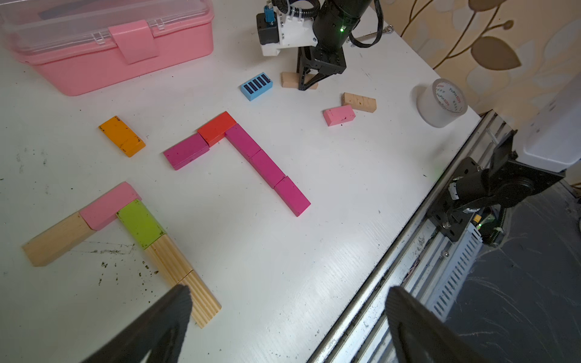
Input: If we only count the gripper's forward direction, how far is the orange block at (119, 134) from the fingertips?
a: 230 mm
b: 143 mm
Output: a
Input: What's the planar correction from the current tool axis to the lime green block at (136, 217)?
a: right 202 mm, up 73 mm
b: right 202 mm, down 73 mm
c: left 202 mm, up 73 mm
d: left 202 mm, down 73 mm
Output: d
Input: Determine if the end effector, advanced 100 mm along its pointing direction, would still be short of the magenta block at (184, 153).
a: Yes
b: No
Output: a
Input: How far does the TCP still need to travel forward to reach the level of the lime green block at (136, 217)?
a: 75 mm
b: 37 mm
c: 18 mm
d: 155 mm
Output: d
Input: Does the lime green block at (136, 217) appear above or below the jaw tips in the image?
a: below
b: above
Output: b
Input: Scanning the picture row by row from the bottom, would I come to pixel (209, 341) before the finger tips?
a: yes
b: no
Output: a
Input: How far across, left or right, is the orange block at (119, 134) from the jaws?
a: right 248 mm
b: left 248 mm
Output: b
